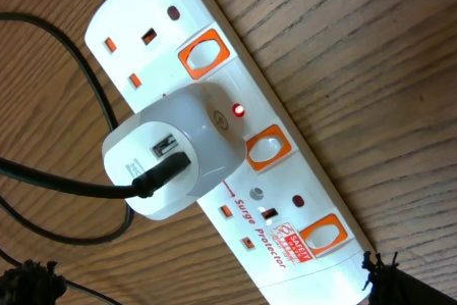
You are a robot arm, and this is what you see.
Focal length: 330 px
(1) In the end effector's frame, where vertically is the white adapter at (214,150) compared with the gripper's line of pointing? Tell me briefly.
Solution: 1.8cm up in the wrist view.
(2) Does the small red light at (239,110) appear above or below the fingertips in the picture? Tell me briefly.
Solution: The small red light at (239,110) appears above the fingertips in the picture.
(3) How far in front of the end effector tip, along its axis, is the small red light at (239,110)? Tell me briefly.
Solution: 8.4cm.
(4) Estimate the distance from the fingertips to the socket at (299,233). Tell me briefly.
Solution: About 9.0cm straight-line.
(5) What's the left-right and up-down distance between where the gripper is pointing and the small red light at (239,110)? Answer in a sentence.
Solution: You'd go 1.2cm to the right and 2.7cm up.
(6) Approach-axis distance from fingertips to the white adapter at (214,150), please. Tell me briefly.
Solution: The white adapter at (214,150): 5.4cm.
